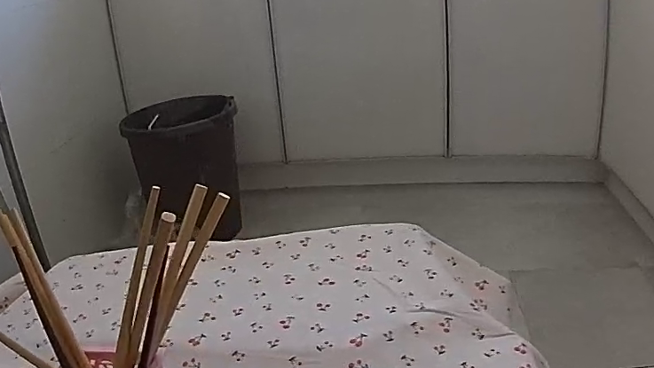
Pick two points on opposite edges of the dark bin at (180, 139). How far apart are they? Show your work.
Physical size ≈ 21.9 cm
Opposite edges: (136, 170), (237, 166)
Apparent size = sqrt((237 - 136)^2 + (170 - 166)^2) = 101 px
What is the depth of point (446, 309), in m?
0.516
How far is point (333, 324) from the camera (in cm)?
51.3
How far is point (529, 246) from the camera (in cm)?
110.1
